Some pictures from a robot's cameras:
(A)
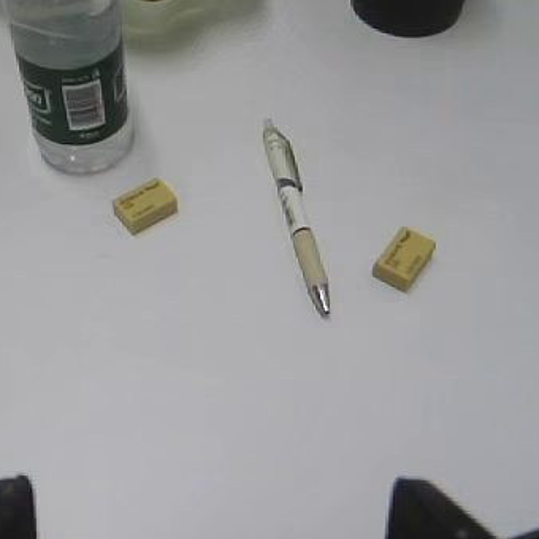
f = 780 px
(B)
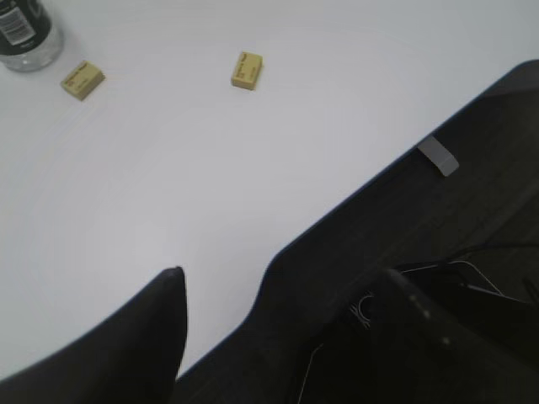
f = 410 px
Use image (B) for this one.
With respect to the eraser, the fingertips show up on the right side of the frame.
